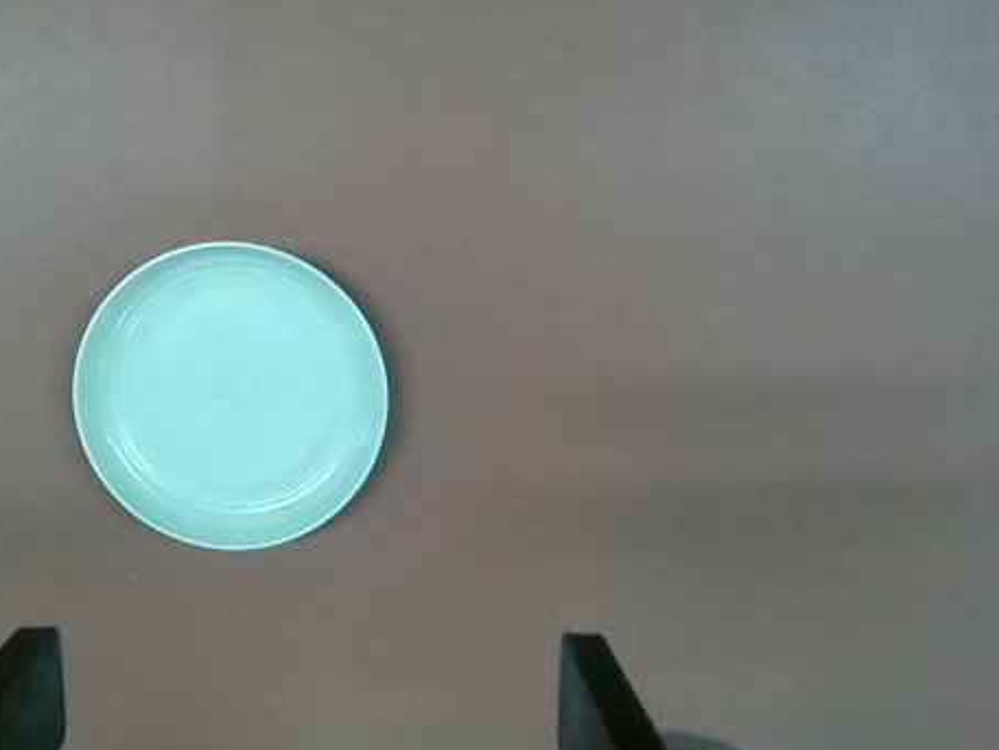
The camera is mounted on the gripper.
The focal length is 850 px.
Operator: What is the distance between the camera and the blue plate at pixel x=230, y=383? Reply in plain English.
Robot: The blue plate is at a depth of 55.1 centimeters.
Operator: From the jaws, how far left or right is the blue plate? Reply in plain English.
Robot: To line the gripper up with the blue plate, it needs to move 7.9 centimeters left.
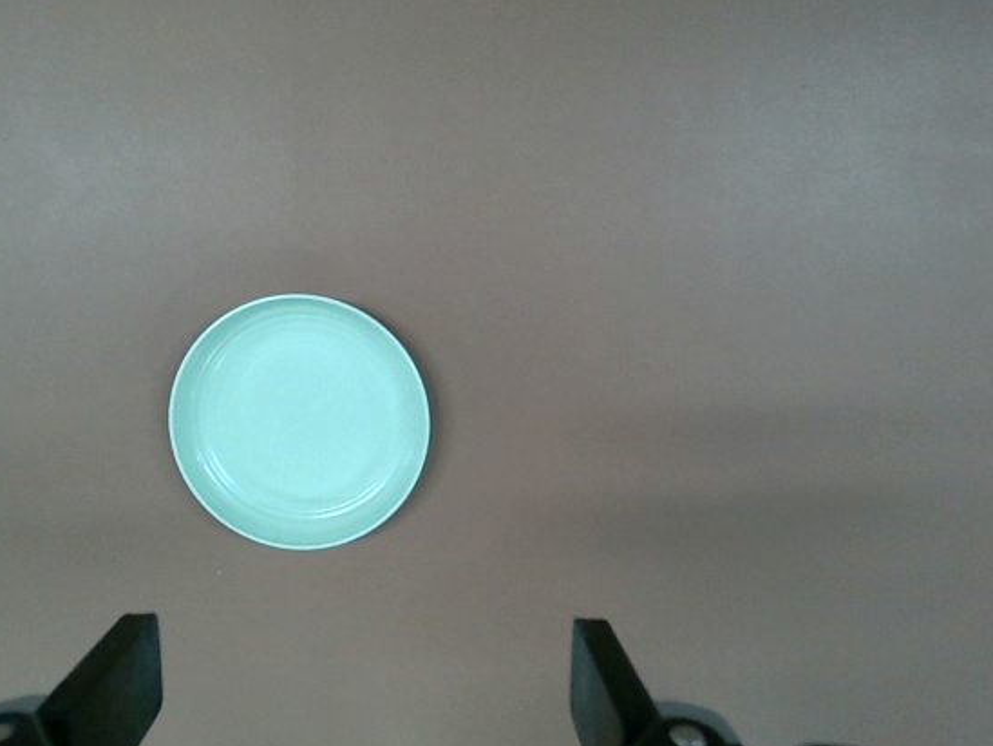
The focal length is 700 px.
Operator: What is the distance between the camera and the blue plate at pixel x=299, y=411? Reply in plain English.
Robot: The blue plate is at a depth of 55.1 centimeters.
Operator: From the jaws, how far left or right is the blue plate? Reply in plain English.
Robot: To line the gripper up with the blue plate, it needs to move 7.9 centimeters left.
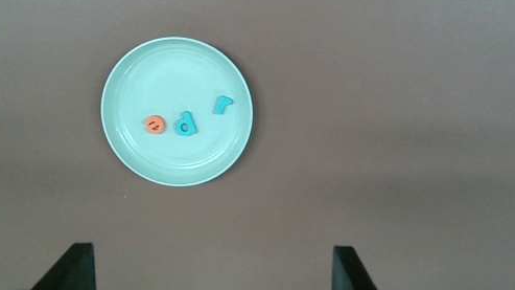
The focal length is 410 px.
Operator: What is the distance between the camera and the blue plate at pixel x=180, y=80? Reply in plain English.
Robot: The blue plate is at a depth of 53.9 centimeters.
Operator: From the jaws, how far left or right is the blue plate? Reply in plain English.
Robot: To line the gripper up with the blue plate, it needs to move 7.0 centimeters left.
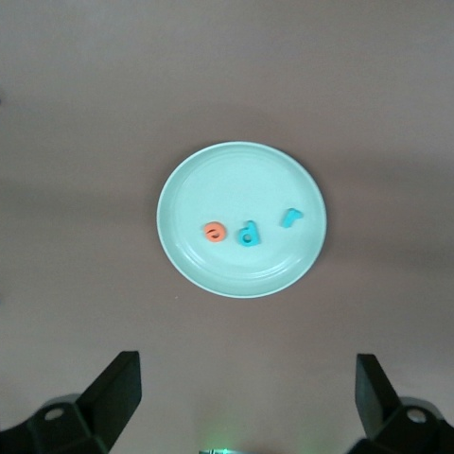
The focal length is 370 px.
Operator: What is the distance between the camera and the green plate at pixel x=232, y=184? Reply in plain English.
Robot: The green plate is at a depth of 43.4 centimeters.
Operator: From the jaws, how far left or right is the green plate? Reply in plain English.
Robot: To line the gripper up with the green plate, it needs to move 3.8 centimeters left.
